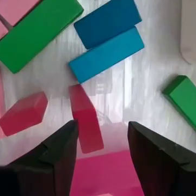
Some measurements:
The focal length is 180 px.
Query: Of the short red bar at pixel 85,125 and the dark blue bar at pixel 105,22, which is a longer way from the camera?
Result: The dark blue bar is further away.
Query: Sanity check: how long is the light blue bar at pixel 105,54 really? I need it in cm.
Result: close to 7.5cm
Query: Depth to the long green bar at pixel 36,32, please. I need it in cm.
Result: I'd estimate 16.4cm.
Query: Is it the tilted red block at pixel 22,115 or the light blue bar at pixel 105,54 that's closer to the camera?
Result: That's the tilted red block.
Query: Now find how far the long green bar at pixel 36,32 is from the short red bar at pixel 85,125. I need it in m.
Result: approx 0.104m
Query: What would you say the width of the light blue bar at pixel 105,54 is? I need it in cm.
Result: Maybe 2.4cm.
